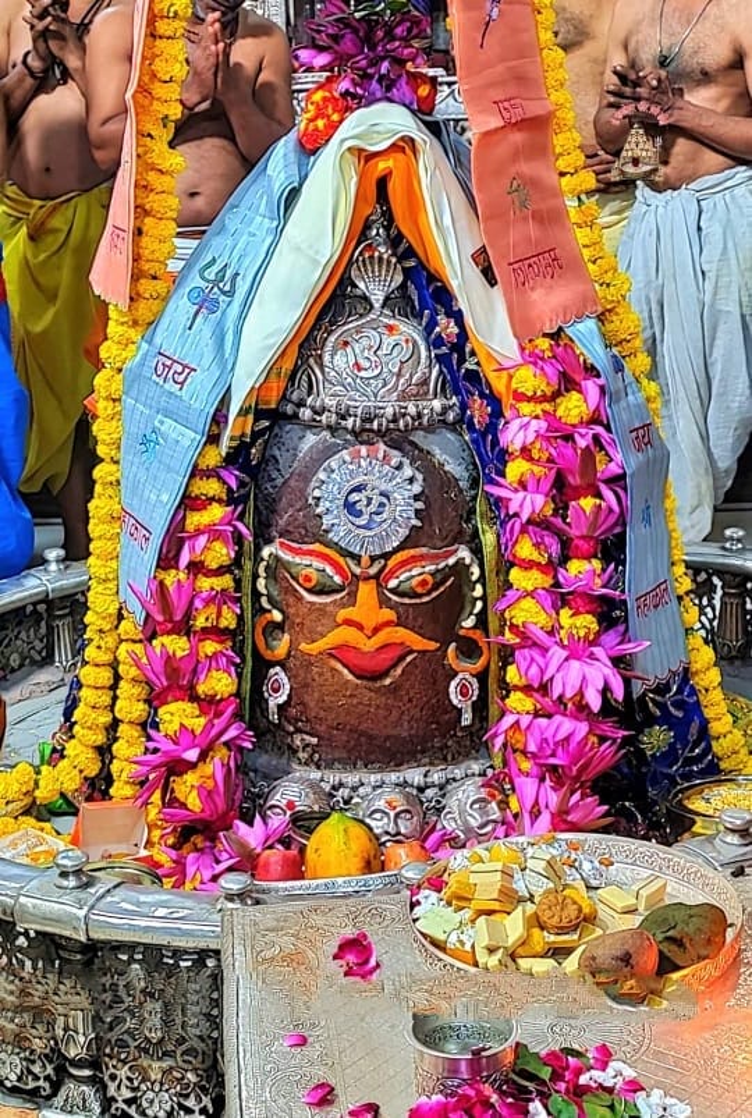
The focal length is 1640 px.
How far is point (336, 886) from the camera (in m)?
3.131
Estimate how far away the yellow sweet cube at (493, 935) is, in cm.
265.4
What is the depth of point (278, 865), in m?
3.428
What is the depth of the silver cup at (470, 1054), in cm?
219.9
